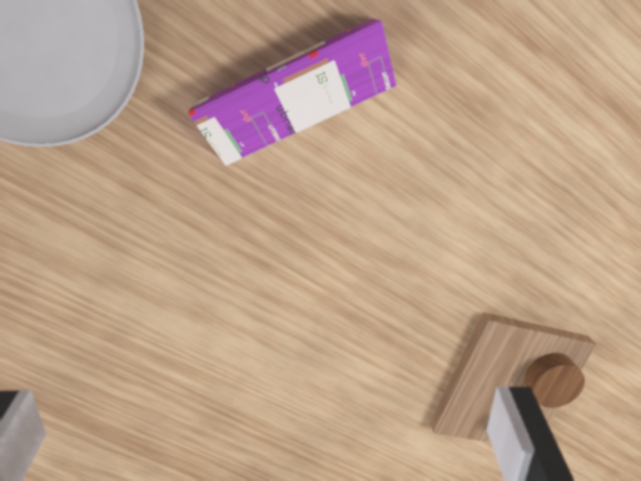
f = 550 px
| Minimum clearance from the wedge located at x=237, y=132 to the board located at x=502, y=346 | 0.196 m |
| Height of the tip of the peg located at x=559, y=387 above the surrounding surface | 0.017 m |
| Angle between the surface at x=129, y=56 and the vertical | 69° |
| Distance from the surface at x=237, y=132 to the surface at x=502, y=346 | 0.269 m |
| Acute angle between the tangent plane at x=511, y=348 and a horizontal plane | 0° |
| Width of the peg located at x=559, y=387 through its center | 0.043 m |
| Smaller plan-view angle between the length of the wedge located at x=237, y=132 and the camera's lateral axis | 24° |
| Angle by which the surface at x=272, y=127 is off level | 33° |
